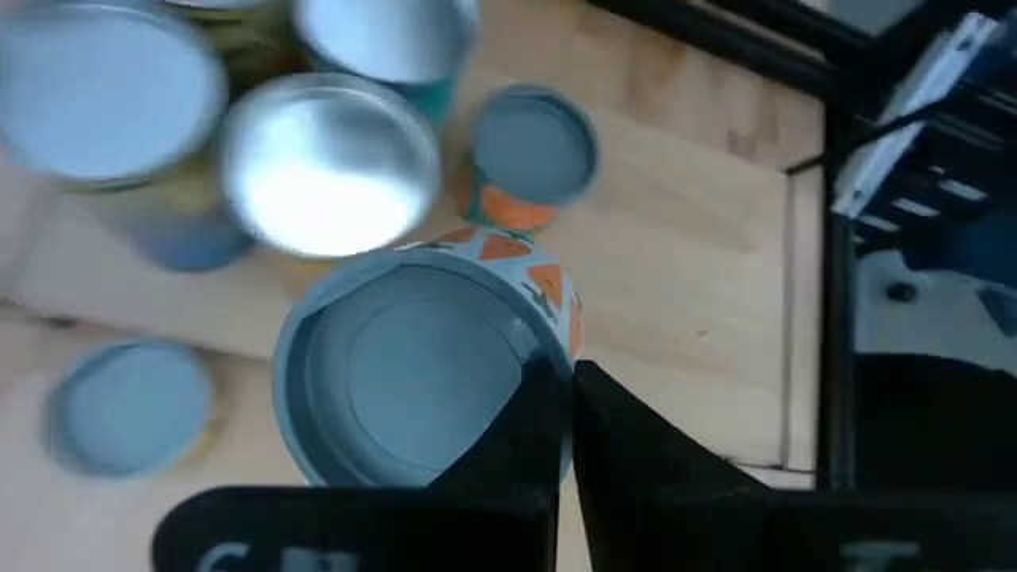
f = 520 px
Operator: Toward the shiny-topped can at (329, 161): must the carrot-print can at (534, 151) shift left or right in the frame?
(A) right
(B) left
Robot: B
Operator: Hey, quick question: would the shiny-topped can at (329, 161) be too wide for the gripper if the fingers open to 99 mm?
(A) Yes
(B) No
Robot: B
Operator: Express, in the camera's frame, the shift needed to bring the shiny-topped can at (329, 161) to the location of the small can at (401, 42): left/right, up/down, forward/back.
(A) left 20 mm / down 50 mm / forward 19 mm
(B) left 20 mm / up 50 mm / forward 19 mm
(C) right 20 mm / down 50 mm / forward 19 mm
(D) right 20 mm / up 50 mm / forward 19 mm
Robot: D
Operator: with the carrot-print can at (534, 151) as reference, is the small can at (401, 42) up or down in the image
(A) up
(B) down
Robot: A
